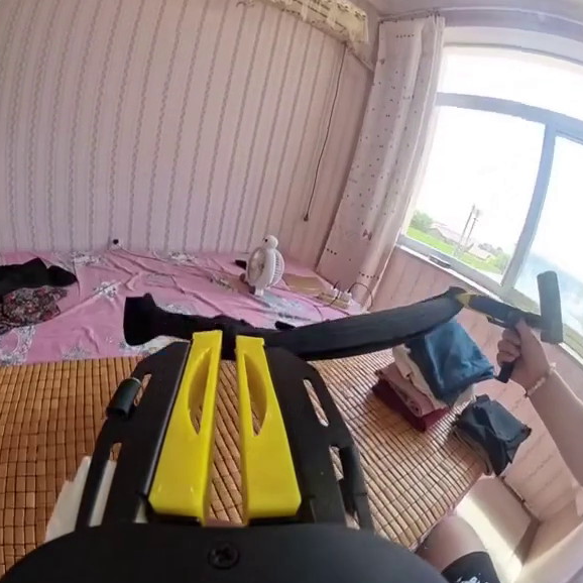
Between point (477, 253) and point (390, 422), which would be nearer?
point (390, 422)

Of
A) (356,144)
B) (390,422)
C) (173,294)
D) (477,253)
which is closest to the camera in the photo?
(390,422)

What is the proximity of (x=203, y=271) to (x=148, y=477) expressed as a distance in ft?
5.328

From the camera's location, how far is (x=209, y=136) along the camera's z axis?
5.389ft

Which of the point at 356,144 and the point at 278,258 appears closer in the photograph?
the point at 278,258

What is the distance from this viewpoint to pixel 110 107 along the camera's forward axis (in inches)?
48.57

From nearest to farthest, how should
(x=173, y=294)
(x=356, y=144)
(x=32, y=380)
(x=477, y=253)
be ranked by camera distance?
(x=32, y=380)
(x=173, y=294)
(x=477, y=253)
(x=356, y=144)

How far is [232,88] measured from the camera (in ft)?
5.124

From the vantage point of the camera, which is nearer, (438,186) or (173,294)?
(173,294)

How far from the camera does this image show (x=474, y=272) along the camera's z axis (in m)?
1.786

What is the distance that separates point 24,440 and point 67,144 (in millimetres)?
1587

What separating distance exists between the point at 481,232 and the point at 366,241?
862 mm

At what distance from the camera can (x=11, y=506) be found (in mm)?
261

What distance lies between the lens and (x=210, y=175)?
1763 millimetres

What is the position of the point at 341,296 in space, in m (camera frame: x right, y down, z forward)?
(0.291, 0.023, 1.663)

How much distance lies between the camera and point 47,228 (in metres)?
1.313

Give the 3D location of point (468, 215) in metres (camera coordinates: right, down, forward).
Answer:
(1.279, -0.566, 1.847)

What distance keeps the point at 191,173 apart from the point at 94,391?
1496 mm

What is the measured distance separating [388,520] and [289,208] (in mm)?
2060

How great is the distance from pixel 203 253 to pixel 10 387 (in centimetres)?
147.8

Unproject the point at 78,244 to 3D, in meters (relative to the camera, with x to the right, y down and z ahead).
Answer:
(-1.324, -0.346, 1.466)

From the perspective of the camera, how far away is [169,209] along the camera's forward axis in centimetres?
171.7

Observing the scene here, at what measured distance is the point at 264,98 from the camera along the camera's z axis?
1703mm
